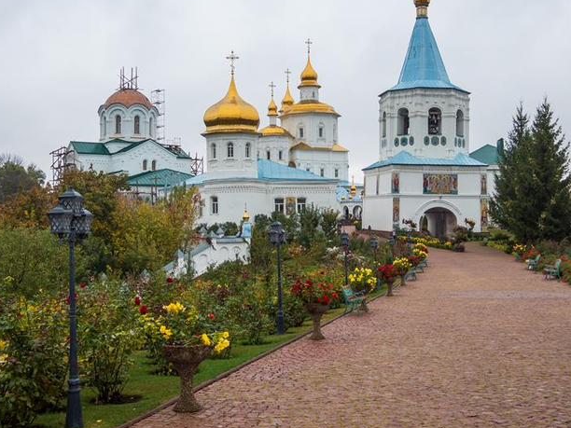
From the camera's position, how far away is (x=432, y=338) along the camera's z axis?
40.3ft

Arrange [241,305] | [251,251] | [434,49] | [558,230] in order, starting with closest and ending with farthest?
1. [241,305]
2. [251,251]
3. [558,230]
4. [434,49]

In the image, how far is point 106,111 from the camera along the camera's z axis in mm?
62131

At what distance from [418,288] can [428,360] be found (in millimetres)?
11430

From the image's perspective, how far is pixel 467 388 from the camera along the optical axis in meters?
8.58

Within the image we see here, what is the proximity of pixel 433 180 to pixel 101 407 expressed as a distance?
39669mm

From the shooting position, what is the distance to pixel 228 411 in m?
7.64

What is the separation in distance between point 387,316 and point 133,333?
26.7 ft

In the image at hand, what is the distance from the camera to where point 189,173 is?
59.1 meters

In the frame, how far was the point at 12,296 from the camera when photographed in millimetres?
11750

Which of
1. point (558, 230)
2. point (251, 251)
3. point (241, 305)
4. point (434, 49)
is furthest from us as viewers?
point (434, 49)

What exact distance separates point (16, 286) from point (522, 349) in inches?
389

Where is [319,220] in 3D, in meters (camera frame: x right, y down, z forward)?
(1.77, 0.34, 37.90)

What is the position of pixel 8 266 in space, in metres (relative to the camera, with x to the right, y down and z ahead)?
(-5.74, 1.08, 14.81)

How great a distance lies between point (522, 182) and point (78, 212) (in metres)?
29.5

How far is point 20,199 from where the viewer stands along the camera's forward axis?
87.2ft

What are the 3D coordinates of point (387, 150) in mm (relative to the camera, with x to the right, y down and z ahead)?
(6614, -4110, 47245)

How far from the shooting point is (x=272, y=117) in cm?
6378

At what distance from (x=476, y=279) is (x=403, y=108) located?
964 inches

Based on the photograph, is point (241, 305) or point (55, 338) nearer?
point (55, 338)

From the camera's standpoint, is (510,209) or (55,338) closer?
(55,338)

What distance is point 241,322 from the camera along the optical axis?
1323 cm

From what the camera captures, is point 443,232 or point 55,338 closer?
point 55,338
